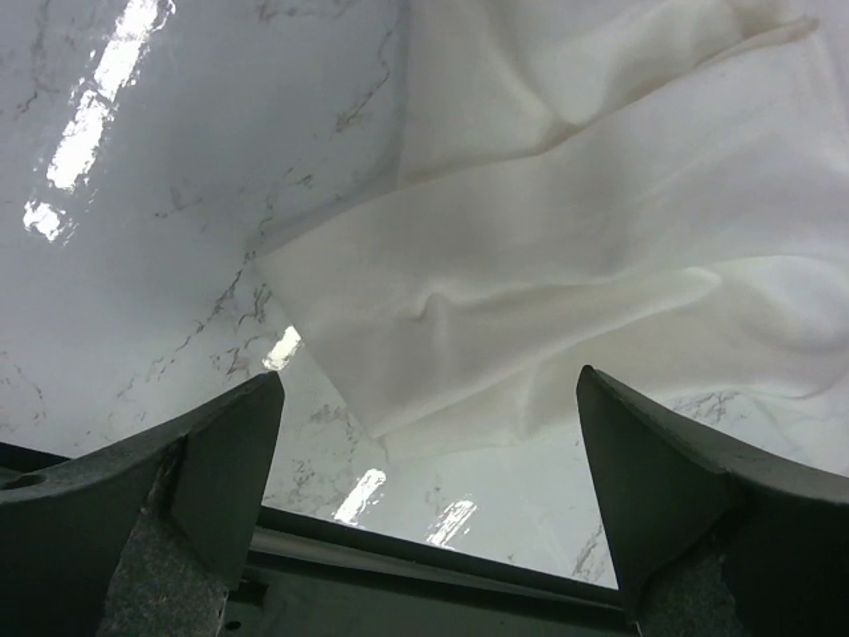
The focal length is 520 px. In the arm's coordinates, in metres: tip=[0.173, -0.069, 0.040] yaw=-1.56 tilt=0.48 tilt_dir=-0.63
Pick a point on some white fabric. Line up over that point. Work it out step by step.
White fabric: at (620, 202)
Going straight down, the gripper lands at: (395, 326)
Offset right in the image ≈ 0.078 m
Offset up in the image ≈ 0.038 m
Image right, in the arm's axes = (cos(yaw), sin(yaw)) = (cos(-1.56), sin(-1.56)) = (0.011, -1.000)
Image up, in the arm's axes = (-sin(yaw), cos(yaw)) = (1.000, 0.011)
Move = offset right × image right + offset up × image up = 0.078 × (0.011, -1.000) + 0.038 × (1.000, 0.011) = (0.039, -0.078) m
New position = tip + move = (0.173, -0.069) + (0.039, -0.078) = (0.212, -0.147) m
Distance to move = √(0.039² + (-0.078)²) = 0.087 m
Already lined up (within 0.02 m)? 0.087 ≥ 0.02, so no
